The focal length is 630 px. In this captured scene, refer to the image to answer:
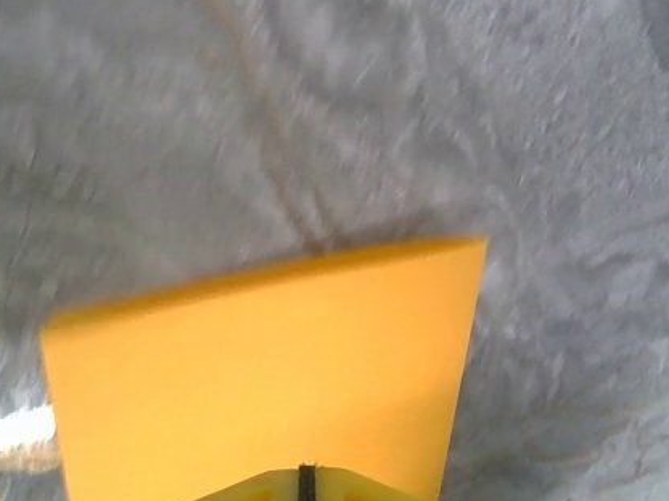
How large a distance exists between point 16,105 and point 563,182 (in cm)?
13.2

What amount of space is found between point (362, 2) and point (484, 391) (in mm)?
112

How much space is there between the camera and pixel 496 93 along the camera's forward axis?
0.144 metres

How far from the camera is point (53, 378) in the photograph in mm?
104

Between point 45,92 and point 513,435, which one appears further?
point 513,435

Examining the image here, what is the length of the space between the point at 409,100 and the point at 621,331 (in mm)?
128

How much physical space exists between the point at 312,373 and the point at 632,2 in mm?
120

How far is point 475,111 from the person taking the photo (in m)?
0.142

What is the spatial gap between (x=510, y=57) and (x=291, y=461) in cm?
10.3

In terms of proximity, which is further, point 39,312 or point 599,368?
point 599,368

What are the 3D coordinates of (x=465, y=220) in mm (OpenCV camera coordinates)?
(31, -7, 152)

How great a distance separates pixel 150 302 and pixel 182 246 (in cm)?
1.2

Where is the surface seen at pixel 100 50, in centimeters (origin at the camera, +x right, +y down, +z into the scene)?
(-3.5, -3.0, 9.4)

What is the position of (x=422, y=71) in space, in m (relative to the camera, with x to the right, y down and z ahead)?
(0.018, -0.036, 0.130)

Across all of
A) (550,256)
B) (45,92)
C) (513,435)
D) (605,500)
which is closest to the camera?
(45,92)

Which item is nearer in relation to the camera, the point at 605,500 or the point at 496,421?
the point at 496,421

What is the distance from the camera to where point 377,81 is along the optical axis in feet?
0.408

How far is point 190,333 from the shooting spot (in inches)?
4.55

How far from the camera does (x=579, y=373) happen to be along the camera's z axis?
0.206 m

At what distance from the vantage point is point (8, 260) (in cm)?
9.5

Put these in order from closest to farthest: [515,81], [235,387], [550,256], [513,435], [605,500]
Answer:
[235,387]
[515,81]
[550,256]
[513,435]
[605,500]

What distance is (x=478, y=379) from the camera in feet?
0.578

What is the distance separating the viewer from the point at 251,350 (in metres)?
0.125
